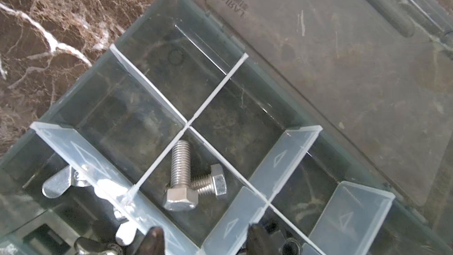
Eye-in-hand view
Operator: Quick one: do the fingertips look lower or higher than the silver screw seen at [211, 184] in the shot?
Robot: lower
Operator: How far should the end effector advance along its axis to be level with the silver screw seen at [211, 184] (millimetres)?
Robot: around 83 millimetres
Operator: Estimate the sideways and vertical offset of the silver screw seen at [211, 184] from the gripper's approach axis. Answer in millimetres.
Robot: right: 6 millimetres, down: 53 millimetres
